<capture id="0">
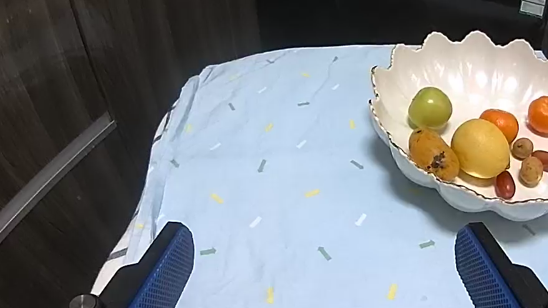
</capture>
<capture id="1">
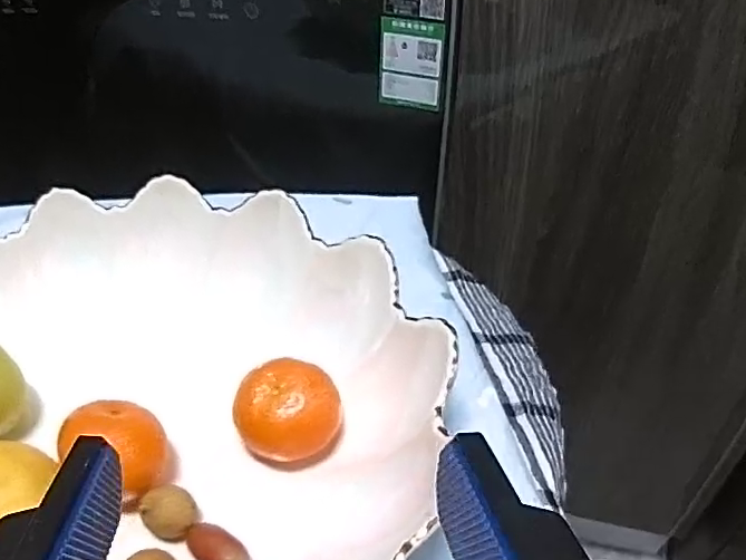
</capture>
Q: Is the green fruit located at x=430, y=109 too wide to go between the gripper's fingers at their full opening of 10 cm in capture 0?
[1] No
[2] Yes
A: [1] No
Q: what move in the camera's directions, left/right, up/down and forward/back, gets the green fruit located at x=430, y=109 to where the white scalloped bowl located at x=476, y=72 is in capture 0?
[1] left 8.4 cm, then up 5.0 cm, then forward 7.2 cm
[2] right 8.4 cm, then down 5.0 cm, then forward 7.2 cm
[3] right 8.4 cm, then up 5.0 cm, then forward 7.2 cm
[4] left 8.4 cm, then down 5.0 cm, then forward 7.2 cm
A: [3] right 8.4 cm, then up 5.0 cm, then forward 7.2 cm
